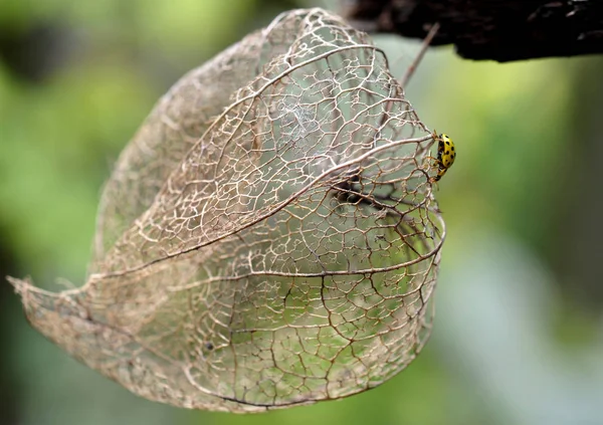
The direct distance between the dried physalis husk at <261, 232> and the yellow ladybug at <444, 156> works out to 1.9 cm.
The camera depth at the dried physalis husk is 8.2 cm.
The yellow ladybug has a depth from the camera of 7.6 cm.
Point <282, 84> has a depth from the camera of 7.9 cm.
From the lens, point <189, 307> is about 8.7 cm away.
The real-world distance between point <189, 307> and point <101, 317> is approximately 1.1 cm.
The image puts point <101, 317> at a depth of 9.2 cm.
